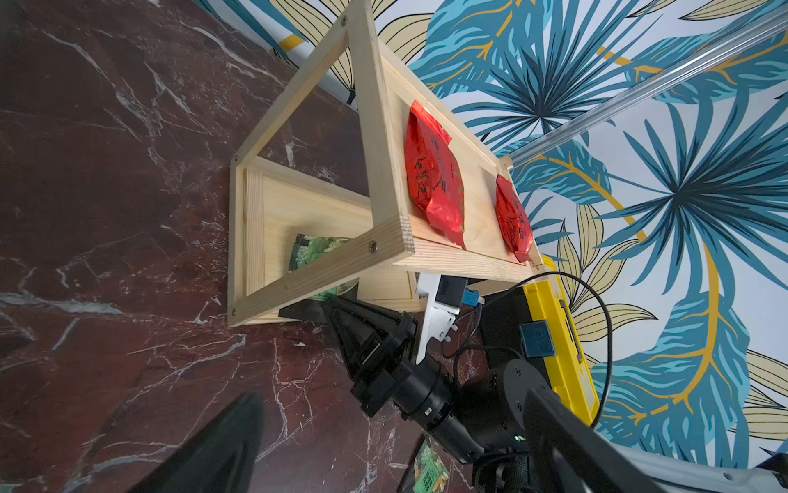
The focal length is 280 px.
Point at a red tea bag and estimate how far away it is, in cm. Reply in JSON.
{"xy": [436, 189], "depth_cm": 18.5}
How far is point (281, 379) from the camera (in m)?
0.298
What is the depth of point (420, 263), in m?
0.175
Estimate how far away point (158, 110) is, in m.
0.285
